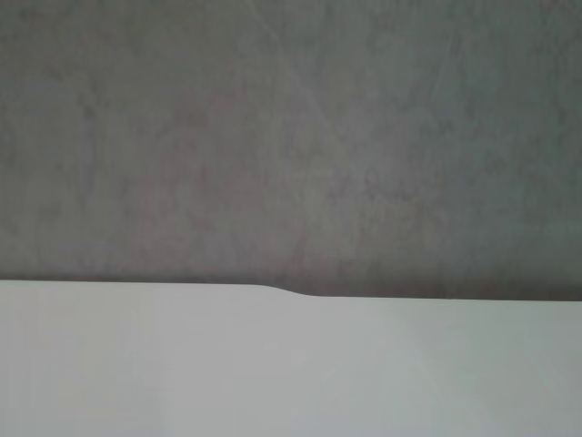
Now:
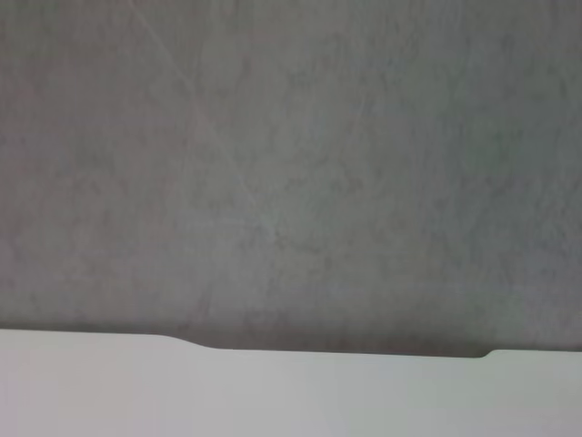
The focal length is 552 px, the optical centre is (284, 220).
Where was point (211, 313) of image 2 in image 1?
[306, 263]
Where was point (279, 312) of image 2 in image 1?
[372, 260]
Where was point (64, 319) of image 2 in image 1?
[172, 271]
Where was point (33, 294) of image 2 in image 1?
[143, 248]
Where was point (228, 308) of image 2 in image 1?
[322, 257]
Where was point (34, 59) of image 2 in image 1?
[131, 25]
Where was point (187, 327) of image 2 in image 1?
[284, 276]
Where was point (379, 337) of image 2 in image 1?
[475, 282]
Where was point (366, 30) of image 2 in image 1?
out of view
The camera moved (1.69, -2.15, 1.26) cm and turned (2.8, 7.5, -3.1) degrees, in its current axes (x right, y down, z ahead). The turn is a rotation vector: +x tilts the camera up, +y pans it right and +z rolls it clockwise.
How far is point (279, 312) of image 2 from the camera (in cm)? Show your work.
In image 1: (372, 260)
Lens distortion: small
Without the rotation = (372, 260) rotated by (-2.8, -7.5, 3.1) degrees = (296, 289)
Disparity in y = 289 − 312 = -23 px
Pixels from centre = 289 − 220 = 69 px
Depth = (focal length × move down − pixels from centre × move ahead) ÷ disparity = (552 × (-2.15) − 69 × 1.26) ÷ (-23) = (-1186.8 − 86.94) ÷ (-23) = -1273.74 ÷ (-23) = 55.4 cm
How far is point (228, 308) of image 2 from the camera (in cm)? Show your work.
In image 1: (322, 257)
Lens distortion: small
Without the rotation = (322, 257) rotated by (-2.8, -7.5, 3.1) degrees = (247, 284)
Disparity in y = 284 − 308 = -24 px
Pixels from centre = 284 − 220 = 64 px
Depth = (focal length × move down − pixels from centre × move ahead) ÷ disparity = (552 × (-2.15) − 64 × 1.26) ÷ (-24) = (-1186.8 − 80.64) ÷ (-24) = -1267.44 ÷ (-24) = 52.8 cm
